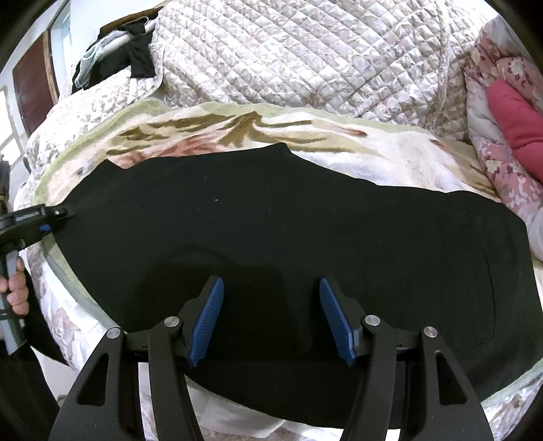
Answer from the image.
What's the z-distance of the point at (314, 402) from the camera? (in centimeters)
roughly 7.8 cm
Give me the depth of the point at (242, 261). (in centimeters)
roughly 13.4 cm
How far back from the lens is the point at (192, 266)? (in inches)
roughly 5.2 in
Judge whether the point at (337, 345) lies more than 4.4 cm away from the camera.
yes
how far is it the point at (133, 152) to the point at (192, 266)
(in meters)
roughly 0.310 m
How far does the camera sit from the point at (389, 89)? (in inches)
roughly 12.6 in
